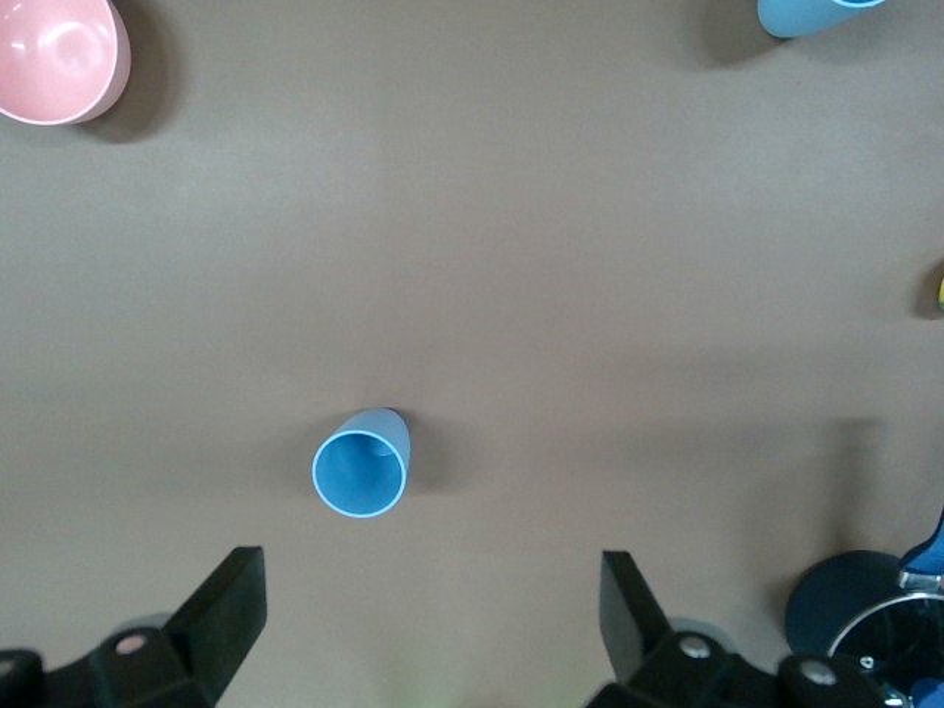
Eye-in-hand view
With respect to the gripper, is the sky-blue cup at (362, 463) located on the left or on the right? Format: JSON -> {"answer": "left"}
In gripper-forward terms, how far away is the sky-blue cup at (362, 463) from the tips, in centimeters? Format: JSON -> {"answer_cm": 37.6}
